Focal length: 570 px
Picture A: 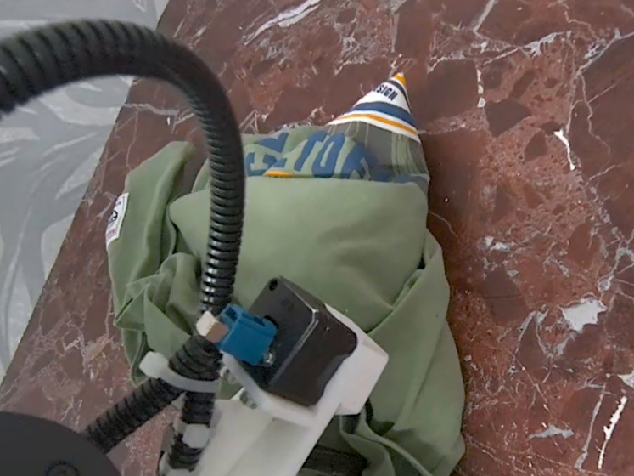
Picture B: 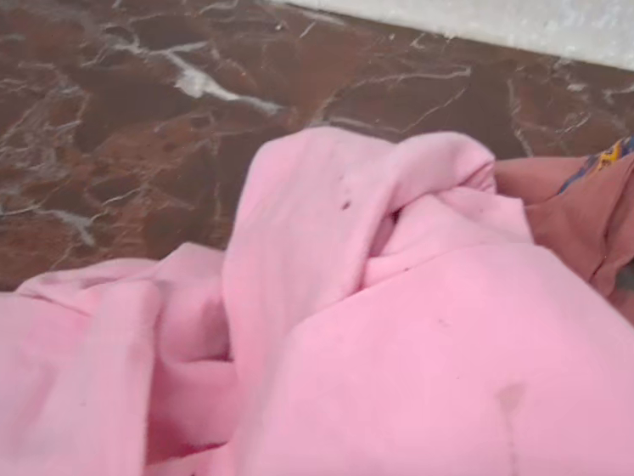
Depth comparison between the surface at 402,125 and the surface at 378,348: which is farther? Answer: the surface at 402,125
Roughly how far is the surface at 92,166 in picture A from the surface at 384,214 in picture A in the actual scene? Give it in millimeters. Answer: 535 mm
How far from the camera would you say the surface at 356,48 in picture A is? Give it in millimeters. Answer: 456 mm
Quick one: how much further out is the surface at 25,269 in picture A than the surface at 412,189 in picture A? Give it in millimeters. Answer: 411 mm
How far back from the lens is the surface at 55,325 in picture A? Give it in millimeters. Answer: 609 mm
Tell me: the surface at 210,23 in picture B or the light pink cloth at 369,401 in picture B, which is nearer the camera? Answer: the light pink cloth at 369,401 in picture B
